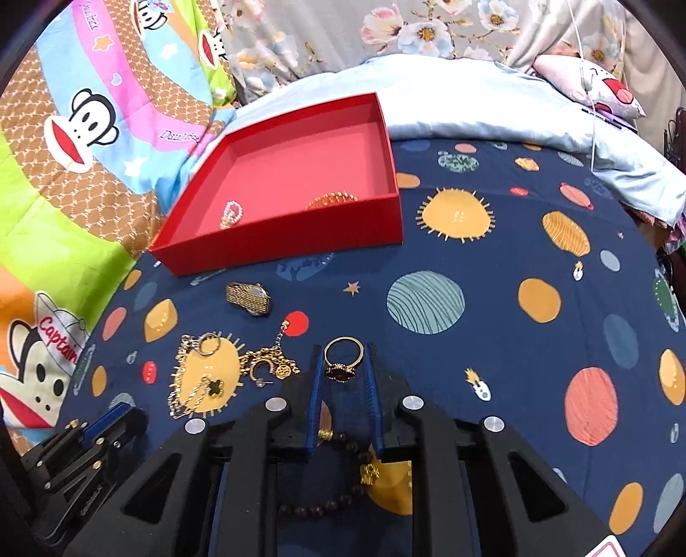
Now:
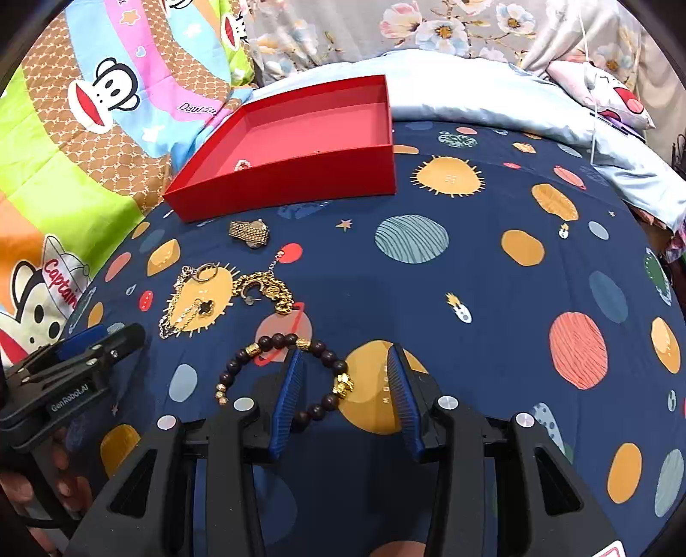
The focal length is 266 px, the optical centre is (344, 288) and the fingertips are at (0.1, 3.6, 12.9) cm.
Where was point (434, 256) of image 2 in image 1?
[451, 324]
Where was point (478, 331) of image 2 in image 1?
[498, 408]
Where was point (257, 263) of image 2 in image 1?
[262, 336]
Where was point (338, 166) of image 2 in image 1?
[339, 220]
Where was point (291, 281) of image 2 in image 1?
[302, 360]
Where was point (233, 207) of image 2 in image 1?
[227, 261]
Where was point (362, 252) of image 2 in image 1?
[375, 322]
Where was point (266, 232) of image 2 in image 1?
[267, 300]
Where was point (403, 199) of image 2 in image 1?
[412, 250]
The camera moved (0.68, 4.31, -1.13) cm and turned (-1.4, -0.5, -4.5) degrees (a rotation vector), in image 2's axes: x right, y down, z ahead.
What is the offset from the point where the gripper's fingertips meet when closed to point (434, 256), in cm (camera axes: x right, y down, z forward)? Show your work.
In image 1: (451, 324)
Lens distortion: small
Without the rotation = (451, 324) rotated by (1.4, 0.5, 4.5) degrees = (450, 326)
Shift in y = 326 - 256 = 70 px
Pixels from centre = 326 - 288 = 38 px
Depth = (focal length · move down - pixels from centre · move ahead) / shift = (266 · 4.31 - 38 · (-1.13)) / 70 = (1146.46 - (-42.94)) / 70 = 1189.4 / 70 = 17.0 cm
Right of the camera ≈ 6.0 cm
Down from the camera ≈ -2.1 cm
Offset = (right, down, depth) - fingertips = (6.0, -2.1, 17.0) - (0.1, 3.6, 12.9) = (5.9, -5.7, 4.1) cm
Is that point where the fingertips would close? no
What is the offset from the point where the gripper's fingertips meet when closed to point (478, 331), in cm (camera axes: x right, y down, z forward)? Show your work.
In image 1: (498, 408)
Lens distortion: too large to triangulate
Estimated depth ≈ 12.4 cm
Right of the camera ≈ 6.9 cm
Down from the camera ≈ 2.2 cm
Offset = (right, down, depth) - fingertips = (6.9, 2.2, 12.4) - (0.1, 3.6, 12.9) = (6.8, -1.4, -0.5) cm
Is that point where the fingertips would close? no
